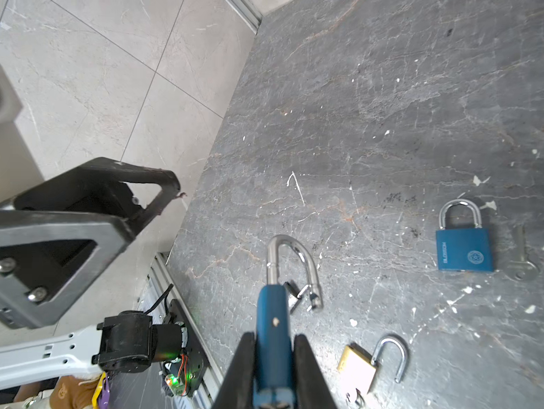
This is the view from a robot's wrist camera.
In this frame rotated by 180 degrees, is the brass padlock located at <357, 369> to the right or left of the key located at <520, 268>?
Answer:
right
Tallying items from right to left across the image, does the brass padlock located at <357, 369> get tallied before the key located at <520, 268>?
Answer:
no
